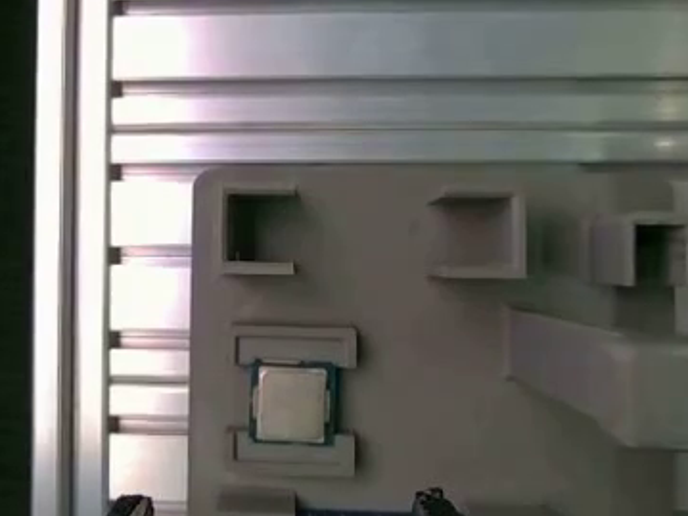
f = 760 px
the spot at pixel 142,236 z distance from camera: 353 mm
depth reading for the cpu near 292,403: 338 mm
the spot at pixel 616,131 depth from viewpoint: 368 mm
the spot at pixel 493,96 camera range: 364 mm
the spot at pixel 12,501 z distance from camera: 1178 mm
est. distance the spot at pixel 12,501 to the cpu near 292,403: 1037 mm
